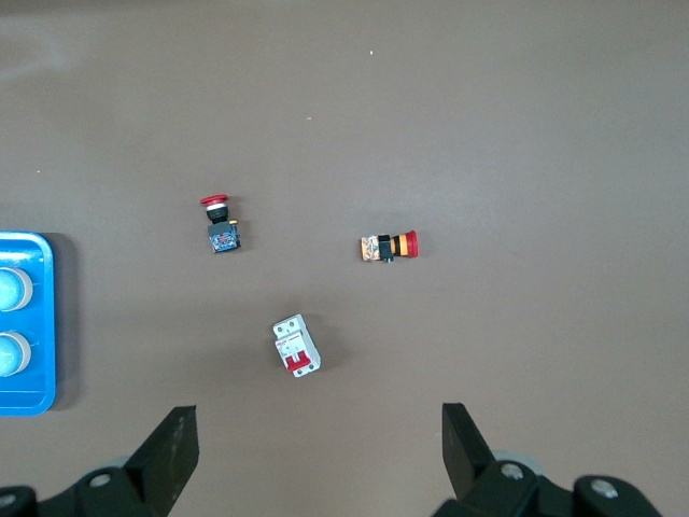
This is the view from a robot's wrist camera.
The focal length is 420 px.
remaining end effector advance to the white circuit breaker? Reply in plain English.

14.5 in more.

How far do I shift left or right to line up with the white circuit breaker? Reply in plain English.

About 1.8 in to the left.

